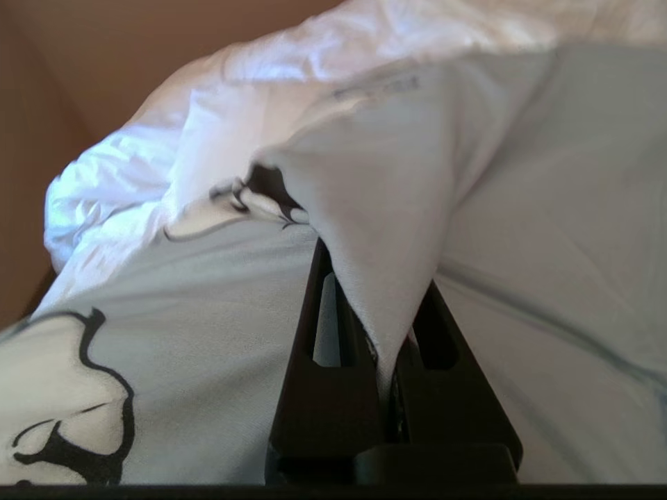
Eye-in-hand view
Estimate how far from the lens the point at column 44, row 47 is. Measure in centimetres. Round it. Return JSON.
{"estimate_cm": 223}
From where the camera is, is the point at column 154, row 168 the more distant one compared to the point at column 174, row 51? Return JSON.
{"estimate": false}
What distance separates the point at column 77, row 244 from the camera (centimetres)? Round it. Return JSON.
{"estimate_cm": 119}
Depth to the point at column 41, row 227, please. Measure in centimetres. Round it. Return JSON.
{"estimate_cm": 207}
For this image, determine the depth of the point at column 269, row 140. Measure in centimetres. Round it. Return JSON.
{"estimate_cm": 92}
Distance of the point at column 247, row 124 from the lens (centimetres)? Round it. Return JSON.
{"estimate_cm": 94}
